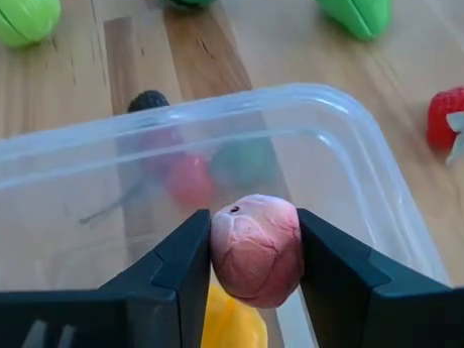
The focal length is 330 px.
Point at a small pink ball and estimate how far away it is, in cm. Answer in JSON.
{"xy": [255, 240], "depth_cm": 8.7}
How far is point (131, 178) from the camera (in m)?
0.182
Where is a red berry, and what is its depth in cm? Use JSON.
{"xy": [189, 183], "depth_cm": 17.7}
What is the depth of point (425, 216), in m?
0.160
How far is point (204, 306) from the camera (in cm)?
8.8
